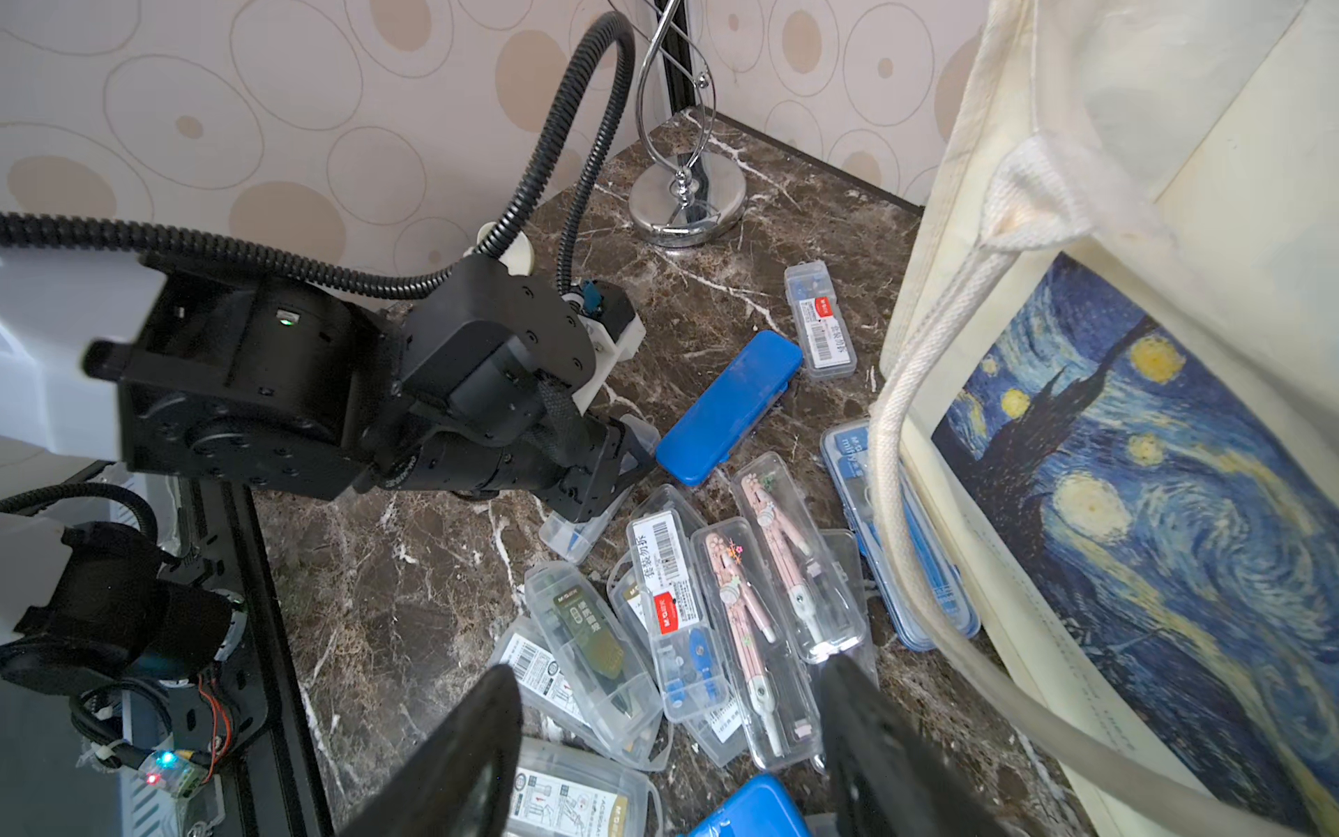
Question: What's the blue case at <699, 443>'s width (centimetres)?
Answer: Roughly 5.2 cm.

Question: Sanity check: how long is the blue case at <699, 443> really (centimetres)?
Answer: Roughly 15.9 cm.

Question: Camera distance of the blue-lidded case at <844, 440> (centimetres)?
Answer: Roughly 37.5 cm.

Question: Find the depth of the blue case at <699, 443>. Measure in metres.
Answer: Roughly 0.394 m.

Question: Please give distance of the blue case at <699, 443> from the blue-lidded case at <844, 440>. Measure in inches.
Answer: Roughly 4.6 in.

